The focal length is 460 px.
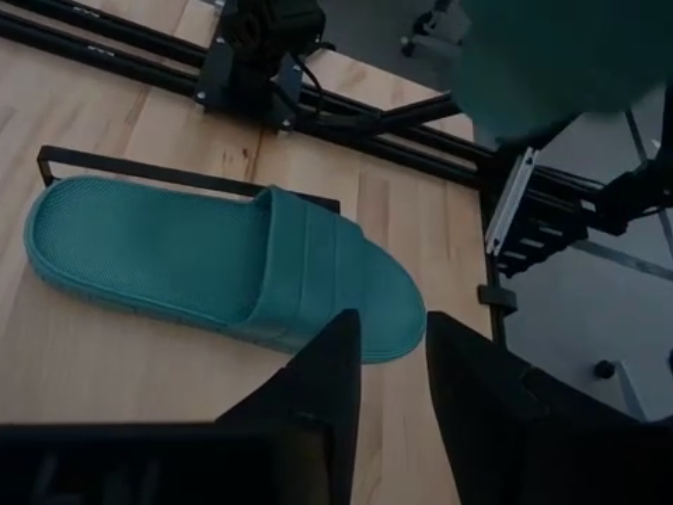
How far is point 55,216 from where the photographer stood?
0.28 m

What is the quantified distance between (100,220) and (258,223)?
9.8cm

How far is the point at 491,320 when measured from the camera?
23.13 inches

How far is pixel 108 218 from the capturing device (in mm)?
288

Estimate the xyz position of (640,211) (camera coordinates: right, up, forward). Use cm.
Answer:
(49.4, 6.7, 71.7)

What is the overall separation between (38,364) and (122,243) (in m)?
0.08

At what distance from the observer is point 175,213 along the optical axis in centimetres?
30.6

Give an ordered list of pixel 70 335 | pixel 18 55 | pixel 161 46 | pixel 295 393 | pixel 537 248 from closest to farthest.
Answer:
1. pixel 295 393
2. pixel 70 335
3. pixel 18 55
4. pixel 161 46
5. pixel 537 248

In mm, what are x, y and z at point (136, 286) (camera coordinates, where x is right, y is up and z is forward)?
(-120, -21, 275)

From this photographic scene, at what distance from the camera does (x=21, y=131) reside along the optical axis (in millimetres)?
479

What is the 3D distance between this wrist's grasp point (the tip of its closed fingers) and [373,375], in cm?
40.1

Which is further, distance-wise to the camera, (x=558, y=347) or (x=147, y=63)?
(x=558, y=347)

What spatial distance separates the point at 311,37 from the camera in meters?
0.51

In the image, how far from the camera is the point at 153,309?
0.28 meters

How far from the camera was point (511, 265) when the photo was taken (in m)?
0.85

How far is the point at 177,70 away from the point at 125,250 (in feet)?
1.23

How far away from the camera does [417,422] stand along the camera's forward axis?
484 millimetres

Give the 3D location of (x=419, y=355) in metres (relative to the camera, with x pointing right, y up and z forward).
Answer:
(0.097, -0.120, 0.525)

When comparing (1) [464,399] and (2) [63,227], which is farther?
(2) [63,227]

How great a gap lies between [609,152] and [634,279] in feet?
2.83

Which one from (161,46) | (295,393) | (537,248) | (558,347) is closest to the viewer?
(295,393)

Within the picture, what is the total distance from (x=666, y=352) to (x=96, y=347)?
7.759ft

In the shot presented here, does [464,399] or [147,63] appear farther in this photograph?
[147,63]

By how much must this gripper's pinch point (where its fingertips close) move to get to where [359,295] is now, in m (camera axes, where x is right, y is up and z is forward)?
(0.002, -0.009, 0.196)

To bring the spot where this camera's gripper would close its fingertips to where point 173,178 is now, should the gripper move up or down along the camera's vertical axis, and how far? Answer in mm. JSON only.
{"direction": "up", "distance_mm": 70}

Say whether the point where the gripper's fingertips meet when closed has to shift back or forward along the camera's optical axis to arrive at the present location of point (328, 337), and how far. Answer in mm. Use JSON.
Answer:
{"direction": "back", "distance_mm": 20}

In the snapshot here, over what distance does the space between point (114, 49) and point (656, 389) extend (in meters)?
2.21
